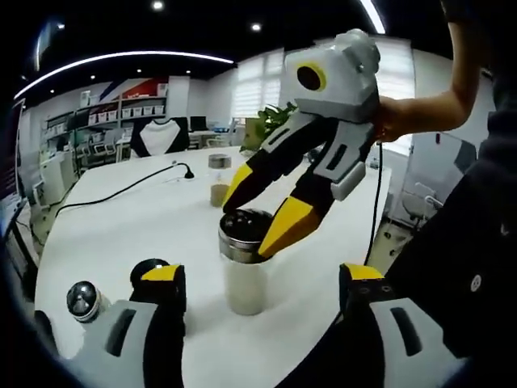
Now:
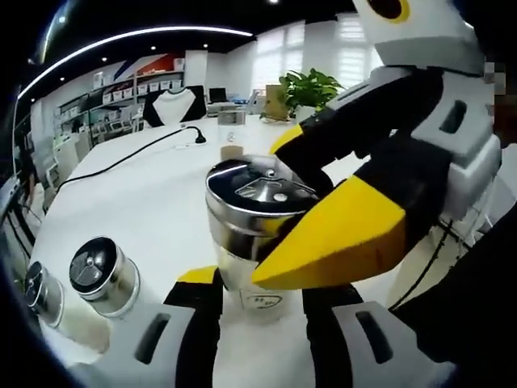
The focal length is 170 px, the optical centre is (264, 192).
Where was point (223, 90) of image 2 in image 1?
[203, 118]
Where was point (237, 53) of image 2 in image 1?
[218, 80]
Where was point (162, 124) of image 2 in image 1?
[149, 154]
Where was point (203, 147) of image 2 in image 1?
[192, 182]
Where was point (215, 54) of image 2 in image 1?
[197, 81]
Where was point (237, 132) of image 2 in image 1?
[224, 173]
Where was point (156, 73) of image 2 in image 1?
[140, 97]
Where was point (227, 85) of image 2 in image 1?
[207, 113]
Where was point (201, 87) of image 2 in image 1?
[185, 119]
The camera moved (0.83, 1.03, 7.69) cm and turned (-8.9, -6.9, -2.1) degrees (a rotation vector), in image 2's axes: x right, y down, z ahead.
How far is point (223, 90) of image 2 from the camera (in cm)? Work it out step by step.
Match in image 1: (203, 118)
Lens distortion: too large to triangulate
Depth ≈ 283.7 cm
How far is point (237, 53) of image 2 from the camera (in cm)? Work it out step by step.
Match in image 1: (218, 80)
Lens distortion: too large to triangulate
Depth ≈ 356.4 cm
